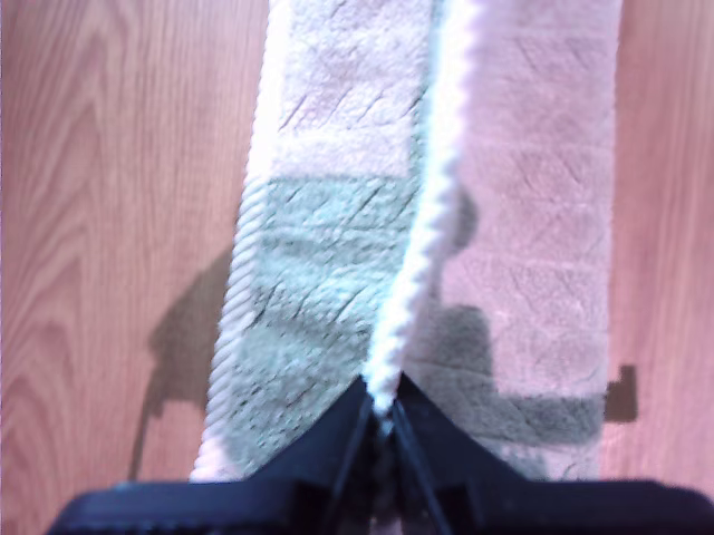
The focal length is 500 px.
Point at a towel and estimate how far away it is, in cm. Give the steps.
Position in the image: (363, 264)
Edge pixels: (236, 234), (608, 247)
Size in the image = √((608 − 236)² + (247 − 234)²) = 372 px
Actual size ≈ 14.2 cm
Distance = focal length × actual size / size in the image = 500 × 14.2 / 372 = 19.1 cm
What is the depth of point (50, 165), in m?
0.24
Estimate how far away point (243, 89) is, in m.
0.22
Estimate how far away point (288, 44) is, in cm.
21.3
